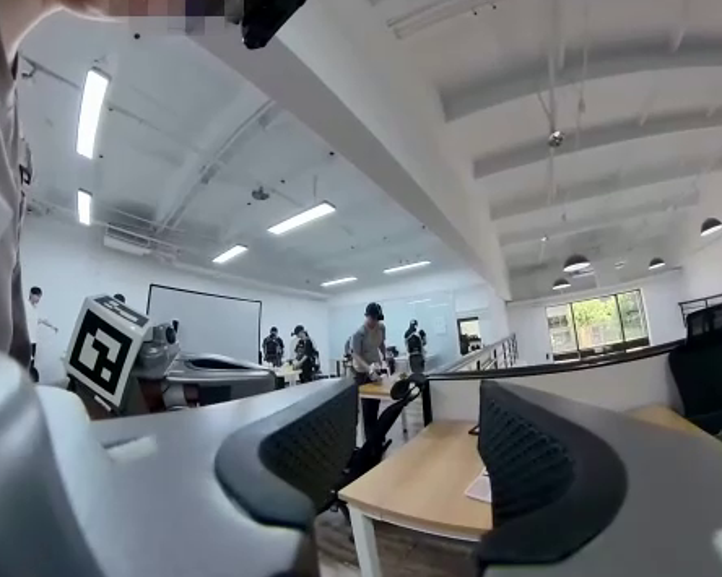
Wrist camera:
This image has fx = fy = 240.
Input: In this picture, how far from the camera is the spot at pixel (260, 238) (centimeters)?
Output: 554
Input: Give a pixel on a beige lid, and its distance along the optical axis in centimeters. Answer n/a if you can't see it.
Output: n/a
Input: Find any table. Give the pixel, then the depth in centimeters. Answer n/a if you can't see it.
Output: (410, 485), 70cm
